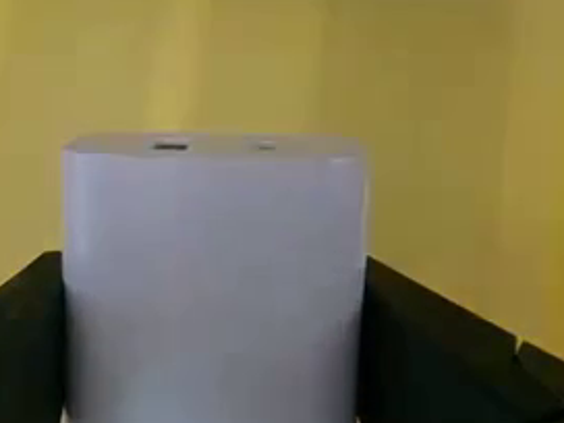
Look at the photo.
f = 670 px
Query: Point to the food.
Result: Not in view
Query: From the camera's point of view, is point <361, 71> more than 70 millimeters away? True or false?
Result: True
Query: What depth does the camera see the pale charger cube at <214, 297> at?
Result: Around 83 millimeters
